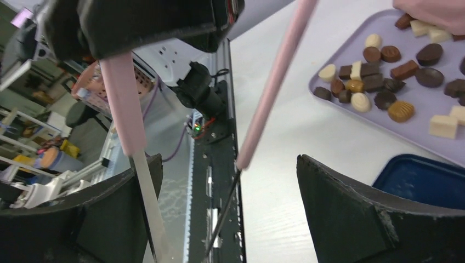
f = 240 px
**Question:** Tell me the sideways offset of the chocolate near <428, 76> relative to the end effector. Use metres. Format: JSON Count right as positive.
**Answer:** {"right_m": 0.282}

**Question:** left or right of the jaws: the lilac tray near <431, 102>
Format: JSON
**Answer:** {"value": "right"}

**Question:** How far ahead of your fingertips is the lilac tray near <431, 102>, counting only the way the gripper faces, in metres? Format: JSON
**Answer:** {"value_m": 0.160}

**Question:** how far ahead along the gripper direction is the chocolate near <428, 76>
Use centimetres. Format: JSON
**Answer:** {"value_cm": 19.2}

